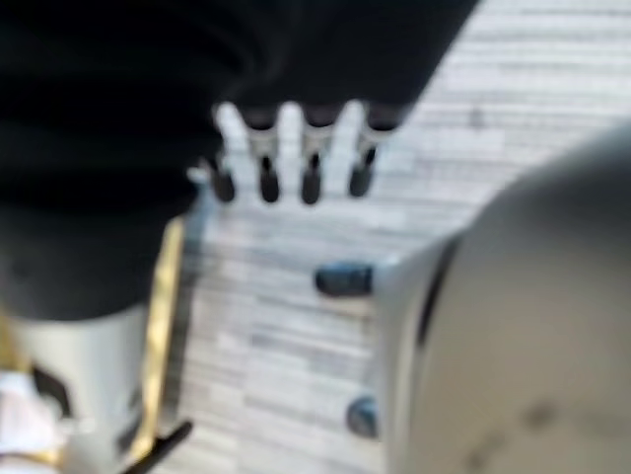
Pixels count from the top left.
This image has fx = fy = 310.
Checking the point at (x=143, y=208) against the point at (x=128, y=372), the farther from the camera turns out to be the point at (x=128, y=372).
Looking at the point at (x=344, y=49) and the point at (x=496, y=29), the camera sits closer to the point at (x=344, y=49).
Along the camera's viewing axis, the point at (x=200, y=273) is 64.9 cm out.
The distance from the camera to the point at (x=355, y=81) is 7.8 cm.
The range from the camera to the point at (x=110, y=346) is 9.6 cm.
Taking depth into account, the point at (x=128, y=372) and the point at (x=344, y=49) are 11.8 cm apart.
